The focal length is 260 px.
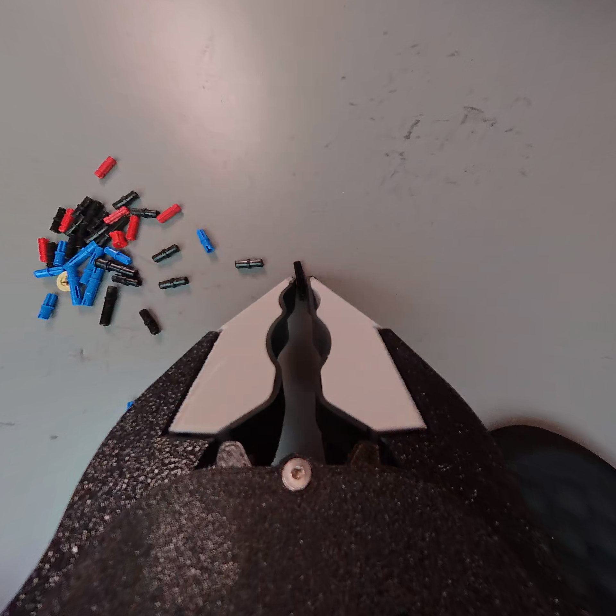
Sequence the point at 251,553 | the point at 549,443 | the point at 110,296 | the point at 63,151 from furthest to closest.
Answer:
the point at 63,151 → the point at 110,296 → the point at 549,443 → the point at 251,553

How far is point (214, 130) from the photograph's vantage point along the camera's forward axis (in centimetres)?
17.2

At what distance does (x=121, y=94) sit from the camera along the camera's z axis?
178 mm

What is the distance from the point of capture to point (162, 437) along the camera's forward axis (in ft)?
0.20

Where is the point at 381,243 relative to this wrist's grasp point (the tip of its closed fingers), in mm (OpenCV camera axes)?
(45, -25, 4)

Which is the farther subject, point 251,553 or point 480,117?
point 480,117

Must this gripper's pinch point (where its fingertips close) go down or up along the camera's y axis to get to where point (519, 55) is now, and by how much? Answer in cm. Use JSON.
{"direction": "up", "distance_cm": 15.2}

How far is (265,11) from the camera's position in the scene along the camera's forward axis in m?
0.18

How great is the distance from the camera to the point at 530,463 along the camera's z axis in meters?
0.12

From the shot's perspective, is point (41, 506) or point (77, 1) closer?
point (41, 506)

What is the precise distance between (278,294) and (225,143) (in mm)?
122

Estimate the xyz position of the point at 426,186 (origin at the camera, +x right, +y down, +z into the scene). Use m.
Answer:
(0.074, -0.076, 0.161)

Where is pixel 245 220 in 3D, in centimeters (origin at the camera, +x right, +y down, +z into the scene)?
(-3.9, -5.5, 16.2)

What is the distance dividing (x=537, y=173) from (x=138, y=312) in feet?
0.84

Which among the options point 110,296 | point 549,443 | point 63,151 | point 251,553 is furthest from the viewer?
point 63,151

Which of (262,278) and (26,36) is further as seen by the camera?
(26,36)

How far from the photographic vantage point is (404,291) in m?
0.15

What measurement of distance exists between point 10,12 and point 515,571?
391 mm

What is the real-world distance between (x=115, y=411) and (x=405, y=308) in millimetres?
177

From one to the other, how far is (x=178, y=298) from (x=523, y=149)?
23.3 cm

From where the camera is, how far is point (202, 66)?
0.18m

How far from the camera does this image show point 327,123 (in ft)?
0.56

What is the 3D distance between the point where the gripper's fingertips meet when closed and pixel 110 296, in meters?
0.12

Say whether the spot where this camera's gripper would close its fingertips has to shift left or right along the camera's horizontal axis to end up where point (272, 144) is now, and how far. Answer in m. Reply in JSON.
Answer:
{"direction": "left", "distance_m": 0.023}

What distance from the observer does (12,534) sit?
0.458ft

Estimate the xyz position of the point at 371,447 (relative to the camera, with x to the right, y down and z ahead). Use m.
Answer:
(0.014, 0.032, 0.059)

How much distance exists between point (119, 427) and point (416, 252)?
158 millimetres
